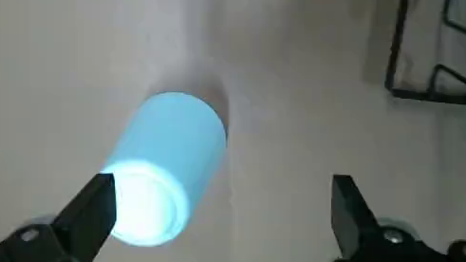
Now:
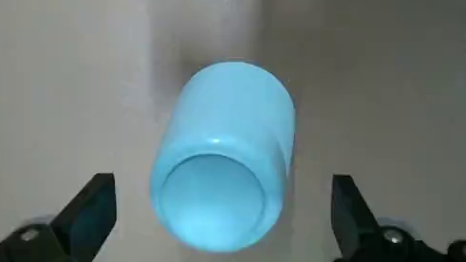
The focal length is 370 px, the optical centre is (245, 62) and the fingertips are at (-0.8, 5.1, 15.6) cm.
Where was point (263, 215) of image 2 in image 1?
[174, 221]
